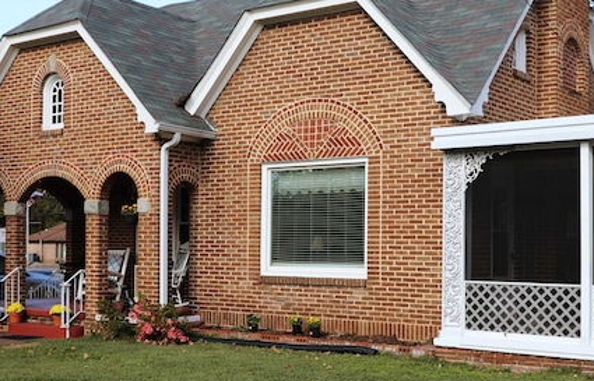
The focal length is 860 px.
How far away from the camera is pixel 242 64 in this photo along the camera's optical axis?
48.6ft

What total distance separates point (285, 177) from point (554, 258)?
472 cm

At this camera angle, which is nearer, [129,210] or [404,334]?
[404,334]

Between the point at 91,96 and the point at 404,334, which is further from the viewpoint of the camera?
the point at 91,96

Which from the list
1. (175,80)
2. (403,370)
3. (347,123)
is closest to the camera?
(403,370)

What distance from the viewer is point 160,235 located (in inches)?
567

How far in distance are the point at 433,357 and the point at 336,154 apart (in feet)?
11.7

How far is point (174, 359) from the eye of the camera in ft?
38.9

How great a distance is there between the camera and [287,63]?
14232 millimetres

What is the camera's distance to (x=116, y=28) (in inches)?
638

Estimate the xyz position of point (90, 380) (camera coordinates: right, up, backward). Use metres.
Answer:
(-2.39, -2.21, -10.17)

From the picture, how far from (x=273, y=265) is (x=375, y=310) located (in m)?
2.21

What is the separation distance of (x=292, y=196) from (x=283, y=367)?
3883 mm

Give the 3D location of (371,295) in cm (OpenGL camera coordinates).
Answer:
(111, -157, -1289)

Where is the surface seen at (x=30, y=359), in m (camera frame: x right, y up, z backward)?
(-3.70, -2.35, -12.20)

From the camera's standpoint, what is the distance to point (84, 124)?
15.5 metres

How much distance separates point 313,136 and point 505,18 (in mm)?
3524

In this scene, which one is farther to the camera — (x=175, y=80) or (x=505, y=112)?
(x=175, y=80)

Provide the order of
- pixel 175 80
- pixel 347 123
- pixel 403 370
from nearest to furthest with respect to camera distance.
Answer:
1. pixel 403 370
2. pixel 347 123
3. pixel 175 80

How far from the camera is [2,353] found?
42.4 feet

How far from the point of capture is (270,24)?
14550mm

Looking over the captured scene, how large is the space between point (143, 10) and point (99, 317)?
658 centimetres

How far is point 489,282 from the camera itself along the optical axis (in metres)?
11.4
